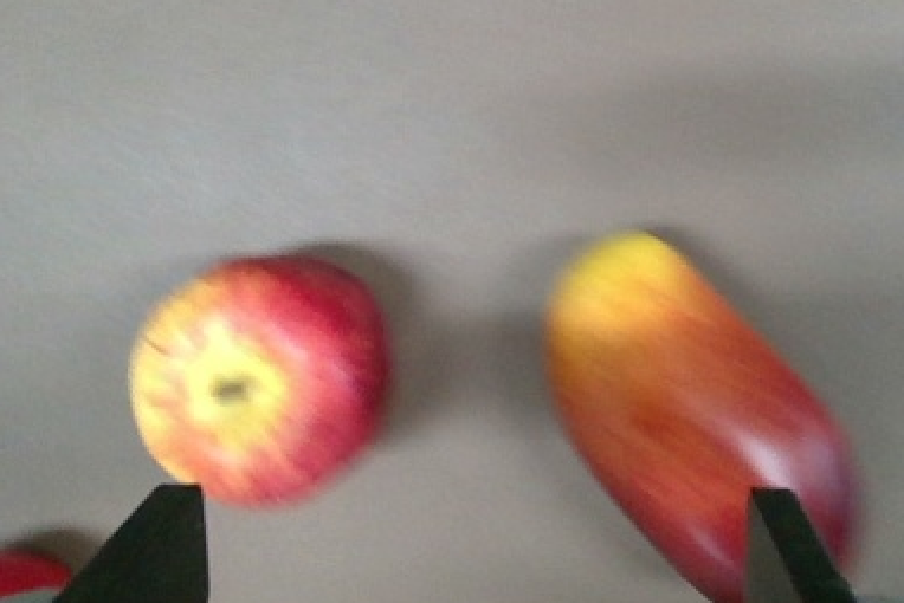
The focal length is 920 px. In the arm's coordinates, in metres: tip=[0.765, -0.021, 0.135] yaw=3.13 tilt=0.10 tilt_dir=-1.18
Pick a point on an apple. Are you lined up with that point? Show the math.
Apple: at (259, 367)
Going straight down, the gripper lands at: (519, 381)
Gap right in the image: about -0.064 m
Gap up in the image: about 0.016 m
Image right, in the arm's axes = (cos(yaw), sin(yaw)) = (cos(3.13), sin(3.13)) = (-1.000, 0.012)
Image up, in the arm's axes = (-sin(yaw), cos(yaw)) = (-0.012, -1.000)
Move = gap right * image right + gap up * image up = -0.064 * (-1.000, 0.012) + 0.016 * (-0.012, -1.000) = (0.064, -0.017) m
New position = tip + move = (0.765, -0.021) + (0.064, -0.017) = (0.829, -0.038) m
Length of the move = sqrt(0.064^2 + (-0.017)^2) = 0.066 m
Lined up (within 0.02 m)? 0.066 >= 0.02, so no
